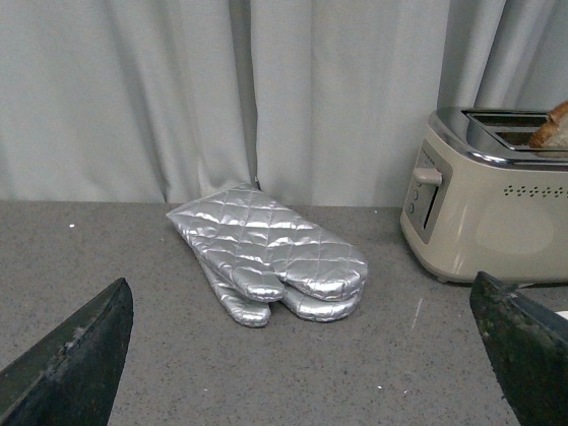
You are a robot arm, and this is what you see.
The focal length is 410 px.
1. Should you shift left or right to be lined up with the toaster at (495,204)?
Right
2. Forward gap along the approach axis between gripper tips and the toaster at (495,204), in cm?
31.2 centimetres
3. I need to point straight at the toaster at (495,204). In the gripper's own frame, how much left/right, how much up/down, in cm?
Right 25.2 centimetres, down 14.8 centimetres
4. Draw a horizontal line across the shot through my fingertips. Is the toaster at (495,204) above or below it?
Above
